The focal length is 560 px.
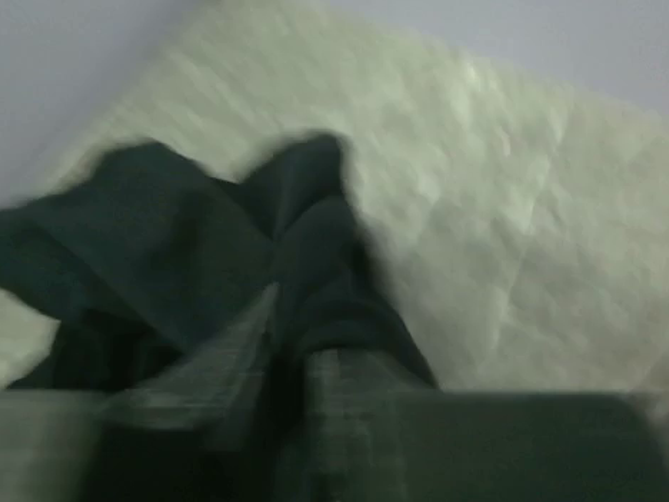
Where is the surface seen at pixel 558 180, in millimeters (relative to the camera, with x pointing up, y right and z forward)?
(73, 231, 582)

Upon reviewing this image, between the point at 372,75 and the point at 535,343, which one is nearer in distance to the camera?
the point at 535,343

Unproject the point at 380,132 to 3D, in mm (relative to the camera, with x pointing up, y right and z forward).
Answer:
(140, 54, 657)

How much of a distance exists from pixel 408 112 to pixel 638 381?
1.206 feet

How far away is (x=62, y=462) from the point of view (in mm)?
33

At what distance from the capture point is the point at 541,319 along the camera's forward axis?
1.734 ft

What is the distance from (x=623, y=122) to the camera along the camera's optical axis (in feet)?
1.946

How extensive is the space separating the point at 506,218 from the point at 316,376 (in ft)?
1.719

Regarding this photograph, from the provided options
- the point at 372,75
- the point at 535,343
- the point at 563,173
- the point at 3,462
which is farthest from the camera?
the point at 372,75

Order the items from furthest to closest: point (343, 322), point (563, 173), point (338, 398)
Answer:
point (563, 173) > point (343, 322) > point (338, 398)

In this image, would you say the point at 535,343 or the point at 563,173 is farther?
the point at 563,173

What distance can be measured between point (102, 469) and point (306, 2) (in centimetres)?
82.8

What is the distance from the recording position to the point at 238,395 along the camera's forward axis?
0.078 meters

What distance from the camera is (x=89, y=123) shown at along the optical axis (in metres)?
0.775

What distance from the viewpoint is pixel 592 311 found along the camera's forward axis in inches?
20.53

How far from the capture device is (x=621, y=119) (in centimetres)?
59.6

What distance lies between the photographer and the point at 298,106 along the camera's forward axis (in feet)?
2.303

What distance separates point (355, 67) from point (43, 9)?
0.401 m

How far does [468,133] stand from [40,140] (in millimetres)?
572

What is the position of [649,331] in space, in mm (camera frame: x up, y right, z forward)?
(-70, 278, 504)

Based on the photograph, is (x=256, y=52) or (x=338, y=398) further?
(x=256, y=52)

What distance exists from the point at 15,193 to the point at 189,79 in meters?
0.288

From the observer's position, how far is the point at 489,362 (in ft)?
1.714
